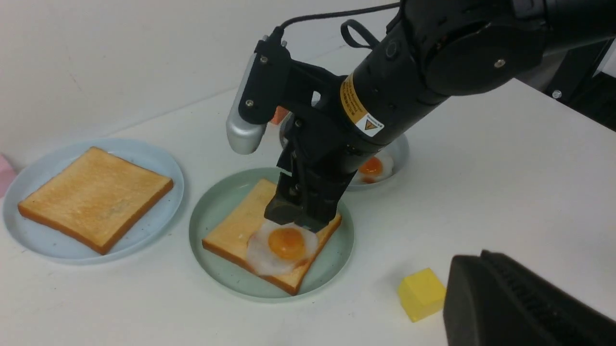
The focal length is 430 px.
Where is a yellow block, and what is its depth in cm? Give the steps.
Pixel: (421, 294)
Edges: (412, 274), (432, 314)
Apparent size = √((432 - 412)² + (314 - 274)²) = 45 px
True size ≈ 4.4 cm
Distance = focal length × true size / apparent size = 430 × 4.4 / 45 = 42.0 cm
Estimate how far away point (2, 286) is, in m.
0.42
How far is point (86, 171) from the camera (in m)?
0.51
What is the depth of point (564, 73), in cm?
77.6
